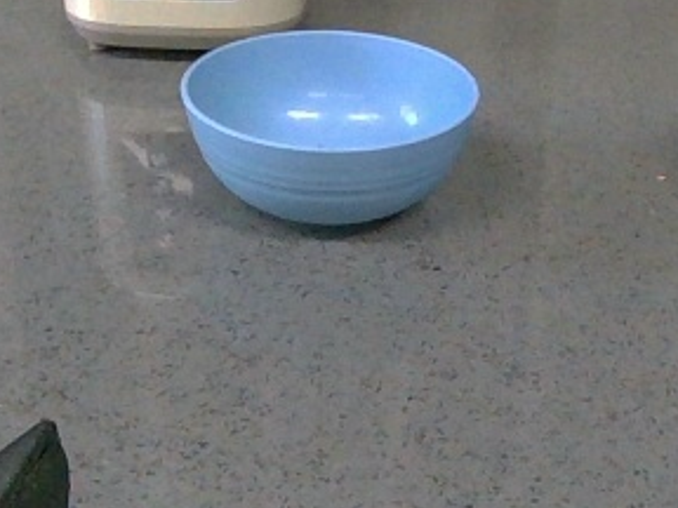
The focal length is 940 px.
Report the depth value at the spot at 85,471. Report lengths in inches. Roughly 11.7 in.
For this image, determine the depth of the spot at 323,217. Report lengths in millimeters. Roughly 399 mm.
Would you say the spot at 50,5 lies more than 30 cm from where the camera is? Yep.
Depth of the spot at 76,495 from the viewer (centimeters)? Roughly 28.8 cm.
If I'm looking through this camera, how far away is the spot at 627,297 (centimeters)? Roughly 38.4 cm.
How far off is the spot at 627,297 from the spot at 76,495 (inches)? Roughly 9.0 in.
